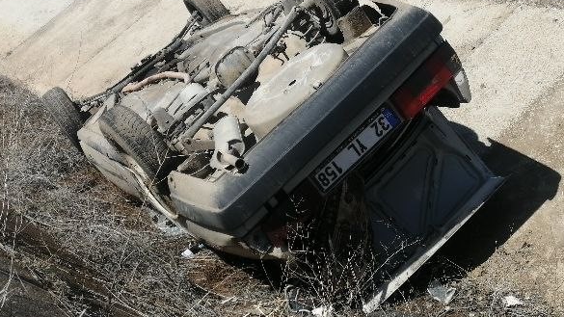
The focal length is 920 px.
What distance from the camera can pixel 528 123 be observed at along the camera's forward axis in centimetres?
694

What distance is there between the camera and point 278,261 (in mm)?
5476

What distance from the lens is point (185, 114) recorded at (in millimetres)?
5795

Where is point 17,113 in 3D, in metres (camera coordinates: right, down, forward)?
(-2.89, -0.50, 10.13)

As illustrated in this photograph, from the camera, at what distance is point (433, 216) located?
5630 millimetres

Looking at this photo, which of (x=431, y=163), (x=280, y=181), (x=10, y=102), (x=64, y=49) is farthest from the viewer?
(x=64, y=49)

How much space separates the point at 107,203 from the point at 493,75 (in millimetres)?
3427

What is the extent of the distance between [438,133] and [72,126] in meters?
3.14

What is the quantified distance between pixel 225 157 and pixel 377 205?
111 cm

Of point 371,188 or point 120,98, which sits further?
point 120,98

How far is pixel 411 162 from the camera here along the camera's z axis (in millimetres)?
5624

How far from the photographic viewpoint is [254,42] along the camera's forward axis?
6.18m

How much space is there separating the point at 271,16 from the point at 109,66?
593 centimetres

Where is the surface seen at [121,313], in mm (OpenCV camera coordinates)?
(-920, 892, 5368)

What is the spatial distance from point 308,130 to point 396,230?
1.07 metres

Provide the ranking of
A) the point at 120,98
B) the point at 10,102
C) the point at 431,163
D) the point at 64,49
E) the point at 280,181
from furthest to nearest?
the point at 64,49, the point at 10,102, the point at 120,98, the point at 431,163, the point at 280,181

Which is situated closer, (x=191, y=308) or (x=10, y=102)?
(x=191, y=308)

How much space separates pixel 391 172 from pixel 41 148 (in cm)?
437

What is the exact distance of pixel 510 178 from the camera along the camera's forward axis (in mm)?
6516

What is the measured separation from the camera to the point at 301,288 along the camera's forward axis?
5553 mm

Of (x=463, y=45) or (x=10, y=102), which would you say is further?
(x=10, y=102)

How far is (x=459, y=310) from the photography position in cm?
542

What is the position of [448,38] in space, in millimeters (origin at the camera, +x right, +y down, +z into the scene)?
(1564, -1129, 8496)
